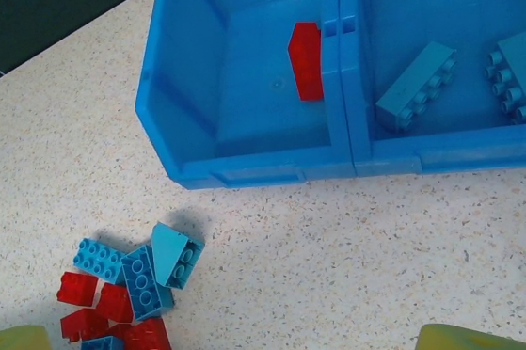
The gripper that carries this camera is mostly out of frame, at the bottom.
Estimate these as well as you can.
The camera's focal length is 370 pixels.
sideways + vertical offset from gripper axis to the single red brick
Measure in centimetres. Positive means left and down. [-6.8, -4.3]
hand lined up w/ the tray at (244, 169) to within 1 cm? No.
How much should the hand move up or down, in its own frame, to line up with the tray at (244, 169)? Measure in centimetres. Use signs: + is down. 3.2
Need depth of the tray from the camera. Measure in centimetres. 29.3
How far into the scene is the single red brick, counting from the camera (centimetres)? 32.7
